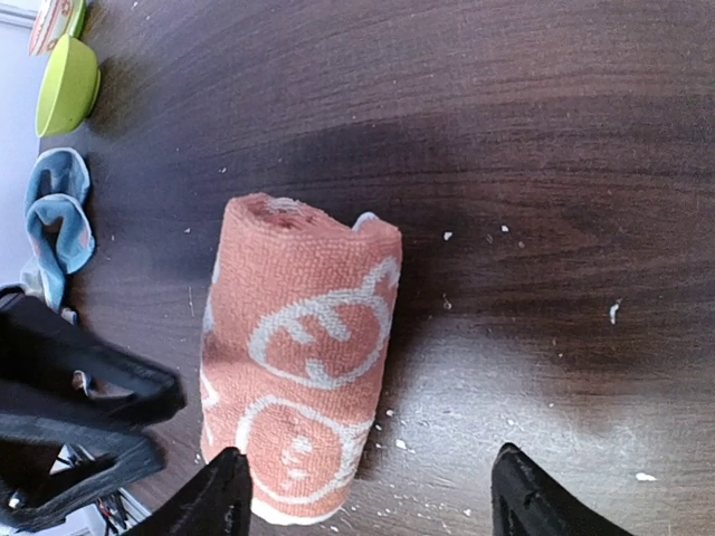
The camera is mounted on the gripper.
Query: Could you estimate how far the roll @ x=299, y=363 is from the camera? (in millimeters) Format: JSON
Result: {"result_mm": 113}
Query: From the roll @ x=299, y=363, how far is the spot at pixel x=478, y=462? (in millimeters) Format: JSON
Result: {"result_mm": 86}
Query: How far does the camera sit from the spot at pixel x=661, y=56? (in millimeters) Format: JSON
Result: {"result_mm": 91}
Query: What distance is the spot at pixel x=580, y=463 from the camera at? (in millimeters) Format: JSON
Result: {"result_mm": 114}
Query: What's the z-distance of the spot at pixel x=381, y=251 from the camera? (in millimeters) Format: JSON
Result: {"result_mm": 107}
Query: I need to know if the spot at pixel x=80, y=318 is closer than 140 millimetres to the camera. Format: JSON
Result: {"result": false}
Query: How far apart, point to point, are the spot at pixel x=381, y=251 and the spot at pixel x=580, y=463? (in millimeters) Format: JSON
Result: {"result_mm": 111}
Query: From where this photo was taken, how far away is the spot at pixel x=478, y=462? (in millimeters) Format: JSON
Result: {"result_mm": 135}
